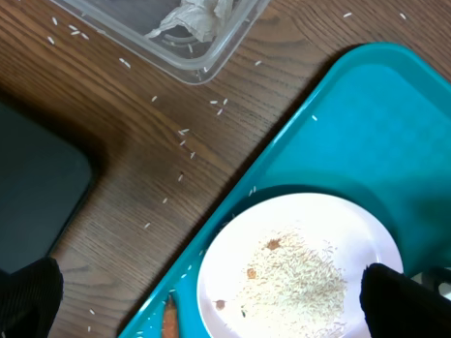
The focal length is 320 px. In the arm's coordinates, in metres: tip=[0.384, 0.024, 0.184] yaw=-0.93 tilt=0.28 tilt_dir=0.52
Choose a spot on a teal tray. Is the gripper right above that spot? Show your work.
Teal tray: pixel (396, 149)
Spot straight below the gripper: (204, 163)
Error right in the image ≈ 0.171 m
Error up in the image ≈ 0.015 m
Image right, in the arm's axes = (cos(yaw), sin(yaw)) = (cos(-0.93), sin(-0.93)) = (0.598, -0.802)
Image up, in the arm's axes = (-sin(yaw), cos(yaw)) = (0.802, 0.598)
Move = error right · image right + error up · image up = 0.171 · (0.598, -0.802) + 0.015 · (0.802, 0.598) = (0.114, -0.128) m
Goal = tip + move = (0.384, 0.024) + (0.114, -0.128) = (0.498, -0.104) m
Distance to move = √(0.114² + (-0.128)²) = 0.171 m
Lined up (within 0.02 m)? 0.171 ≥ 0.02, so no
